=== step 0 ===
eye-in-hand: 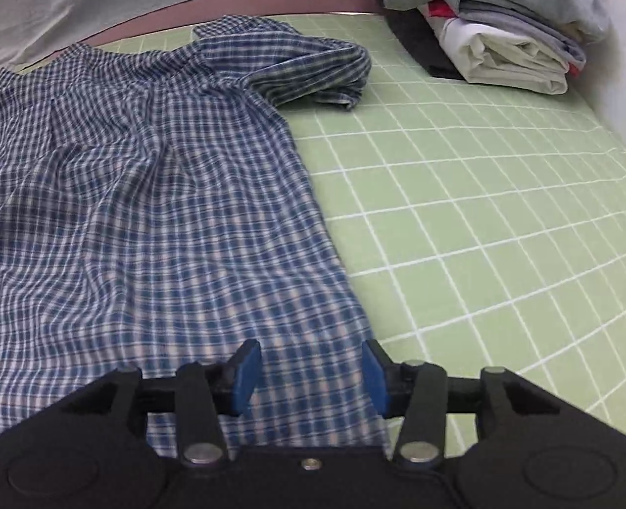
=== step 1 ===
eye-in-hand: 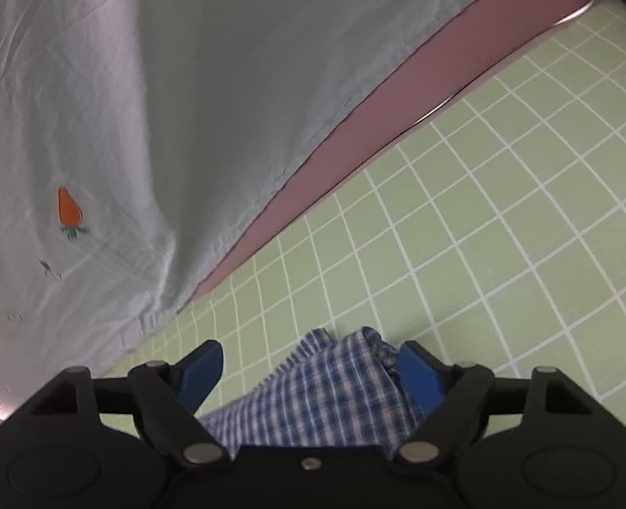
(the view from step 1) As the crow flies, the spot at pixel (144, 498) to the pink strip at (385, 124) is 33.9 cm.
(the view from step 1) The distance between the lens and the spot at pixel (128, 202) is 33.9 cm.
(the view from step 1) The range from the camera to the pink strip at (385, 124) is 32.6 cm.
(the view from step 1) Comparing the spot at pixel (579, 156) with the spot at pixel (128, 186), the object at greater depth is the spot at pixel (128, 186).
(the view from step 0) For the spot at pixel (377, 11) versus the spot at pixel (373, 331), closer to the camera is the spot at pixel (373, 331).
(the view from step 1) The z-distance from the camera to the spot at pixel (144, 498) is 4.1 cm.
